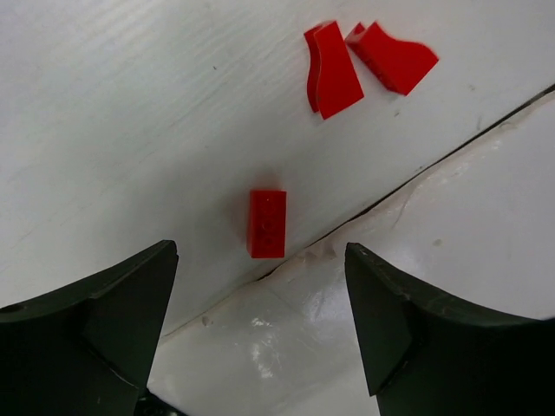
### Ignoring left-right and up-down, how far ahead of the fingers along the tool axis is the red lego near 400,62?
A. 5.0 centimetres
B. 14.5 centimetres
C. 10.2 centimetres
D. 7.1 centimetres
A

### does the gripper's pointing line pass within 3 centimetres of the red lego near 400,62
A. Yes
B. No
B

